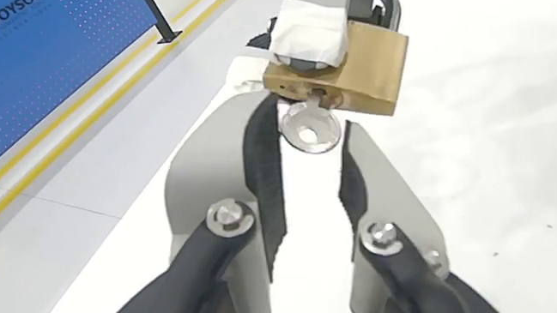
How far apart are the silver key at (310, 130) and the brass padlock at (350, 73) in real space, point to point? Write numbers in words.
One inch.
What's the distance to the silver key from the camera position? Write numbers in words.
Five inches.
